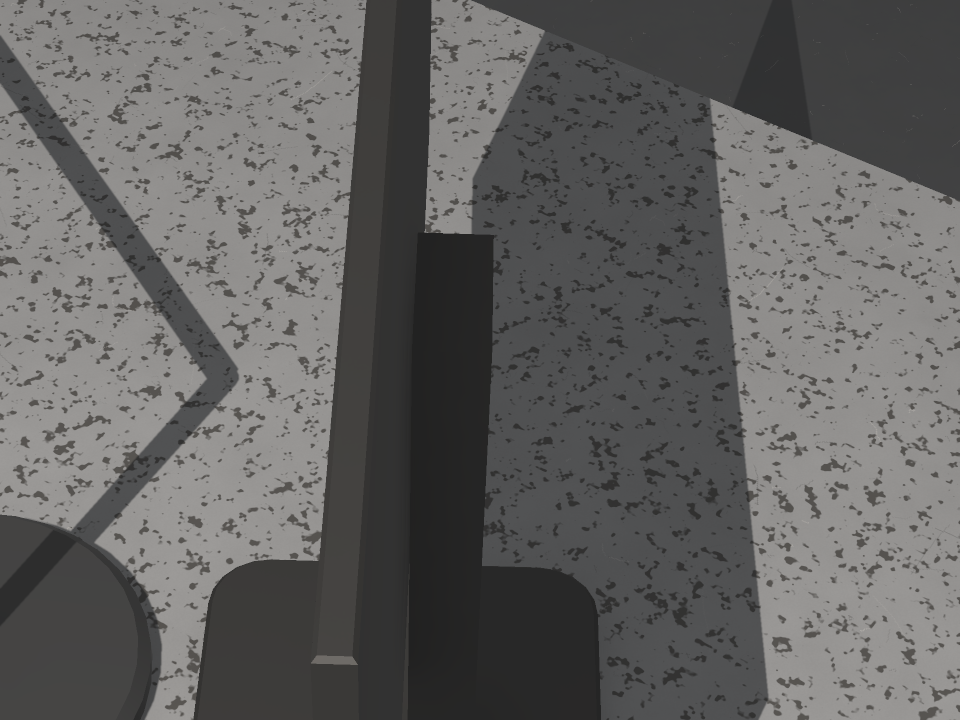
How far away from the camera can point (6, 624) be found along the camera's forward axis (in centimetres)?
92.3

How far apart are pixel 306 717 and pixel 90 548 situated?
13.0 centimetres

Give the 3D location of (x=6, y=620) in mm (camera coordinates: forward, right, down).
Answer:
(924, -201, 111)

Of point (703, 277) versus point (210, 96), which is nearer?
point (703, 277)

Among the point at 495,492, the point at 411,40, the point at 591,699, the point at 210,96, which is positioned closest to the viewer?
the point at 411,40

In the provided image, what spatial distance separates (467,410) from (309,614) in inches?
10.76

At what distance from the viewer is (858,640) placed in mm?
953

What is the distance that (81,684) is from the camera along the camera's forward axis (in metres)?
0.902

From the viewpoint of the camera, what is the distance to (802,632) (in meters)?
0.955

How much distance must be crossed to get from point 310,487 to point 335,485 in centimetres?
61.6

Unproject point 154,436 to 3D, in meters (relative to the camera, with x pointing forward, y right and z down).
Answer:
(1.025, -0.154, 0.036)

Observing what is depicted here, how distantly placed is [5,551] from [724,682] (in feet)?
1.043

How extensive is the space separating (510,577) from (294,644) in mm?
101

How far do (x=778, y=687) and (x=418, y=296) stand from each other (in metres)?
0.325

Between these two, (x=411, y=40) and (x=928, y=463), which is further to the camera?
(x=928, y=463)

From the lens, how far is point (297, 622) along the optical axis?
3.078 feet

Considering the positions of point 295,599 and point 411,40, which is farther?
point 295,599

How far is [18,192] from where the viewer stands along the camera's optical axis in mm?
1145

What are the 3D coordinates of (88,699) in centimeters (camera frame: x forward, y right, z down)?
(89.7, -16.2, 14.0)

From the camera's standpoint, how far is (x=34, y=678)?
2.964 feet

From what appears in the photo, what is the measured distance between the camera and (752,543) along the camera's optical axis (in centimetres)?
99.0

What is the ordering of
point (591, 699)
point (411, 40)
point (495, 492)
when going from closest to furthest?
point (411, 40)
point (591, 699)
point (495, 492)

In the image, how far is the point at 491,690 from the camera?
3.005ft
